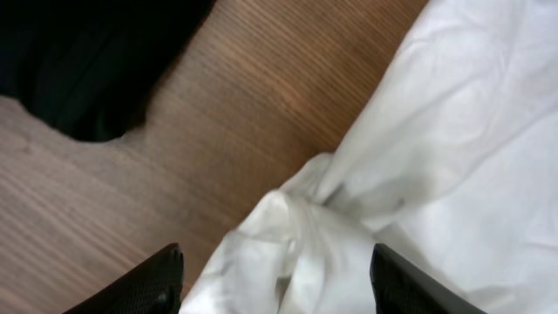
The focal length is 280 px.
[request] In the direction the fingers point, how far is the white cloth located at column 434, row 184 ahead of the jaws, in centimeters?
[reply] 7.6
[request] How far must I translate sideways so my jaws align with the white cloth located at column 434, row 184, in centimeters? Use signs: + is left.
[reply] -9.5
